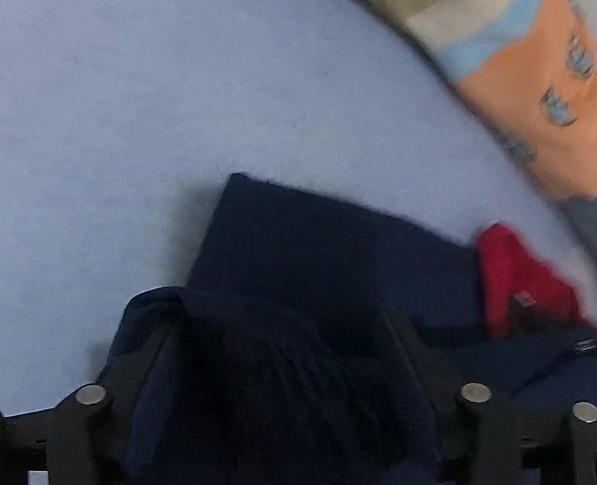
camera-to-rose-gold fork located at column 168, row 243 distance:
no rose-gold fork in view
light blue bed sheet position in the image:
column 63, row 137
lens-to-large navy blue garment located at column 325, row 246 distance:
19 centimeters
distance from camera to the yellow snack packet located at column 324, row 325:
yellow snack packet not visible
